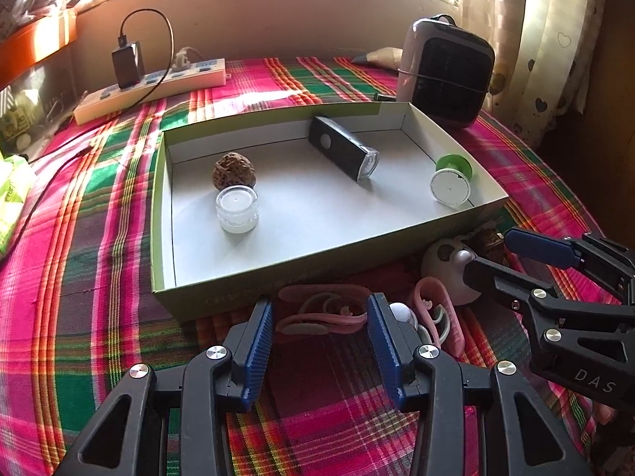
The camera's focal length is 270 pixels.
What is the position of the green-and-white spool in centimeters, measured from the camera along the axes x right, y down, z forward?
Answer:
[10.1, -3.7, 18.9]
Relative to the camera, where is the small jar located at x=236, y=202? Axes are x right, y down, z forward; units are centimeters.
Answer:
[-5.1, -1.8, 15.9]
